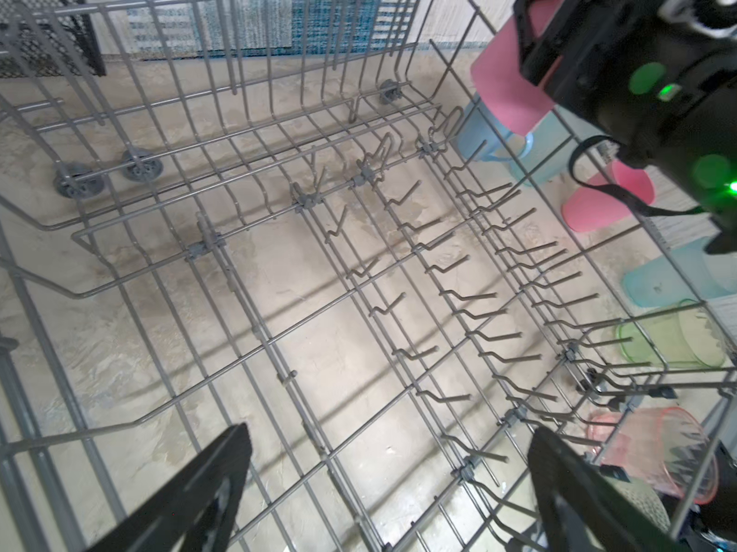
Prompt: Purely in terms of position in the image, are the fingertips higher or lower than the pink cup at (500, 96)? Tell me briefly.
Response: The fingertips are lower in the image.

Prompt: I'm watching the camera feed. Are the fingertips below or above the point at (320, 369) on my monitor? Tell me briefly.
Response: In the camera image, the fingertips are below the point at (320, 369).

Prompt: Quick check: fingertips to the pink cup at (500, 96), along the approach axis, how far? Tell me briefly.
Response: 22.7 centimetres.

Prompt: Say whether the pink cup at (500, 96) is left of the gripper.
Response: Nope.

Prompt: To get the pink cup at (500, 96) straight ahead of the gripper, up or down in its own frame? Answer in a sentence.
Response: Move the gripper up.

